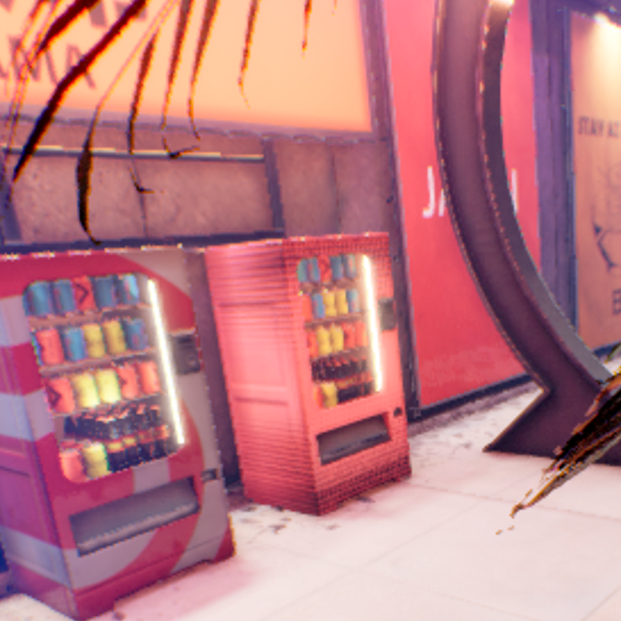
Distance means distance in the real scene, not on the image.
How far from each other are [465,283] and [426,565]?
449 centimetres

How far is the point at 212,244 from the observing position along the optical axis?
6.12 metres

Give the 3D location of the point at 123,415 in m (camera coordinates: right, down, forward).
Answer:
(-1.11, 0.67, 4.63)

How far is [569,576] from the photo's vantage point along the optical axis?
383 cm

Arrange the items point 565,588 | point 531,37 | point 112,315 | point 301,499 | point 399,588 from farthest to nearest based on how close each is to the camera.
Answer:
point 531,37 > point 301,499 > point 112,315 > point 399,588 > point 565,588

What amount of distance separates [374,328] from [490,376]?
310 centimetres

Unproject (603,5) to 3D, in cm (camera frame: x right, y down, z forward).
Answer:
(411, -410, 1065)

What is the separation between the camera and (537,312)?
6063 mm

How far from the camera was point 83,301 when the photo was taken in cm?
455

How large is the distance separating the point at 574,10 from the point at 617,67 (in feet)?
3.78

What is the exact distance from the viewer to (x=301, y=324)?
5421 millimetres

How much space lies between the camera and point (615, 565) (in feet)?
12.7

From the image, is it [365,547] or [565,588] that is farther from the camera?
[365,547]

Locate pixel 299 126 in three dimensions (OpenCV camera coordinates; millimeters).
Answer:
(-34, -1429, 6527)

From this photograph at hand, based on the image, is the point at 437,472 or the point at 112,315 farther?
the point at 437,472

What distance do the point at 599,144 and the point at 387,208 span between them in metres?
4.43

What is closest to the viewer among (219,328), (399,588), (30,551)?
(399,588)

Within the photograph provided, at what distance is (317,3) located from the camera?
6.72 metres

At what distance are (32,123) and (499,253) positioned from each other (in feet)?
11.7

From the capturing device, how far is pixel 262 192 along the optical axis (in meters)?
6.62

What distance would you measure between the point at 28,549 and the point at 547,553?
319 centimetres

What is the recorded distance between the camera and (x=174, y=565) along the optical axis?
4606 mm

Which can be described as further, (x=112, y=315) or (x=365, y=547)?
(x=112, y=315)
